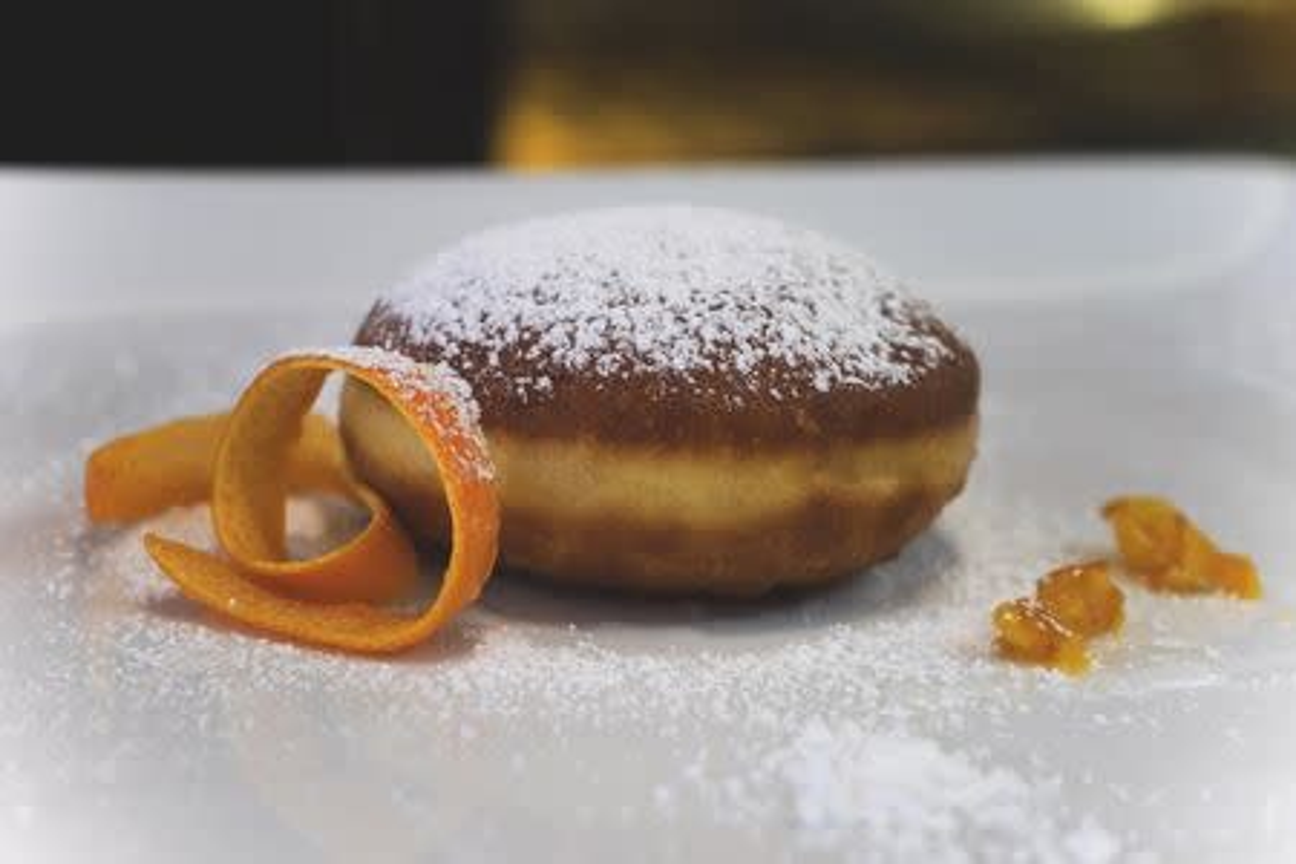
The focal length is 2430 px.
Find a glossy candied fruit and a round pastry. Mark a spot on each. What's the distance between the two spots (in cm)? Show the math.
Glossy candied fruit: pixel (1176, 551), depth ≈ 33.9 cm
Round pastry: pixel (678, 398), depth ≈ 31.2 cm
Gap in the image plane ≈ 7.3 cm
Depth gap = 33.9 - 31.2 = 2.7 cm
Total distance = √(gap in the image plane² + depth gap²) = √(7.3² + 2.7²) = 7.8 cm
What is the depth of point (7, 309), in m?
0.432
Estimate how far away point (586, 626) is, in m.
0.315
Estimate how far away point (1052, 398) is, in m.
0.440
